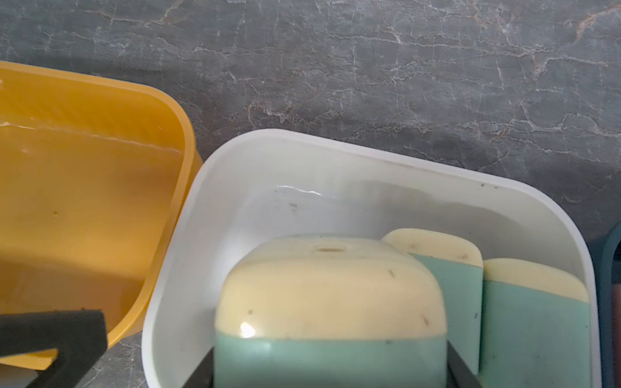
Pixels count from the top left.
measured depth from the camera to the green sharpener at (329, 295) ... 7.3cm
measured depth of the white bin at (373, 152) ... 20.9cm
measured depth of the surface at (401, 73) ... 30.2cm
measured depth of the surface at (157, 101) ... 22.8cm
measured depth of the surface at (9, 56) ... 31.9cm
